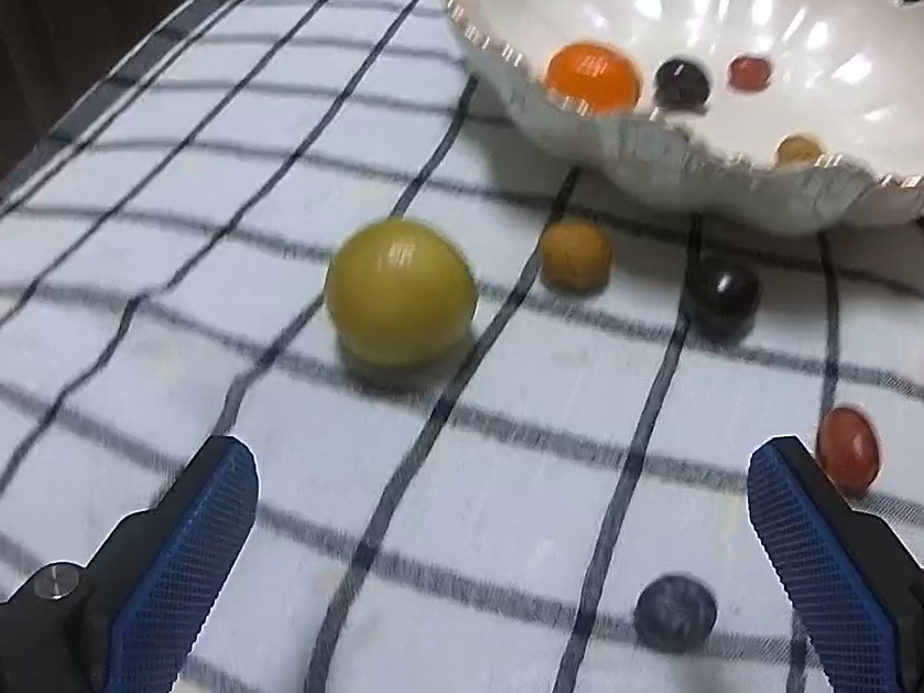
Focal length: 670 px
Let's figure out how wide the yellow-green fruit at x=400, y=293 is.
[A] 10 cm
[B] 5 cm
B
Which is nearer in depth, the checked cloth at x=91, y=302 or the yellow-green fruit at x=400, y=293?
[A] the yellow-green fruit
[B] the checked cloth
A
